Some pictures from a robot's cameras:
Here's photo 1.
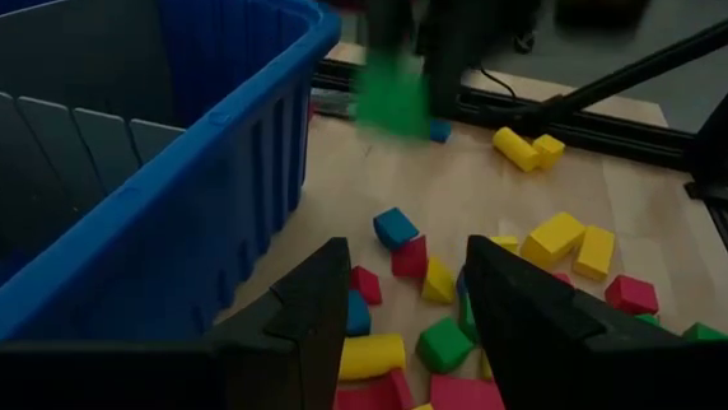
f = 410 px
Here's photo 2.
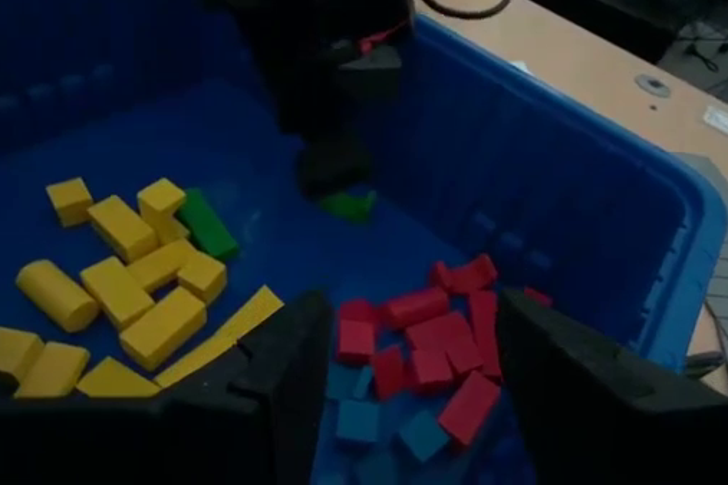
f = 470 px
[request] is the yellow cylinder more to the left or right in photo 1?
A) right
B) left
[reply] A
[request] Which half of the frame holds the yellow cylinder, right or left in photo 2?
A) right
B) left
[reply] B
